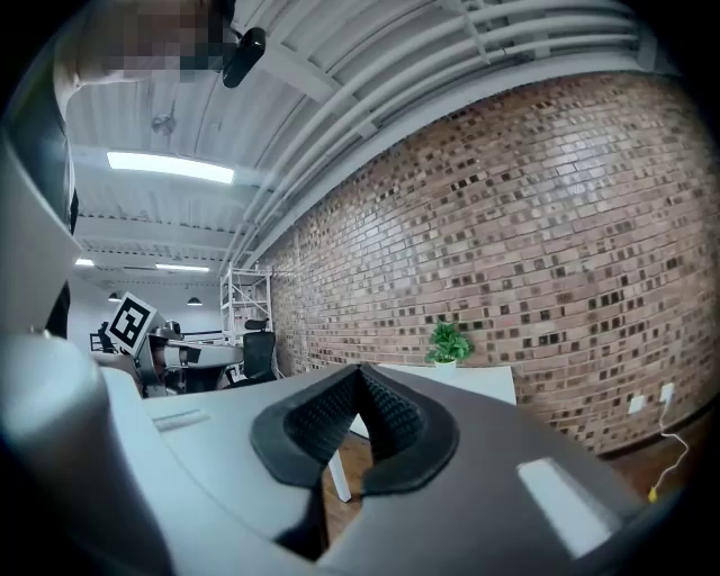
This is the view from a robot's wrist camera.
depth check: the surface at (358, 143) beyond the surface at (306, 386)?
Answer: Yes.
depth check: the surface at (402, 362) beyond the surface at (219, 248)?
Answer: No.
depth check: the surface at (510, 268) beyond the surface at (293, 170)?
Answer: No.
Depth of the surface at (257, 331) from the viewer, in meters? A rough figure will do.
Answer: Measured from the camera, the surface at (257, 331) is 1.9 meters away.
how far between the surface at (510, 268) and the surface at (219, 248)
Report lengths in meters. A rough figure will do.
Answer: A straight line from the surface at (510, 268) to the surface at (219, 248) would be 4.2 meters long.
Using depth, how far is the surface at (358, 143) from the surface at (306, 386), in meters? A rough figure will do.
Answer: Measured point to point, the surface at (358, 143) and the surface at (306, 386) are 1.9 meters apart.
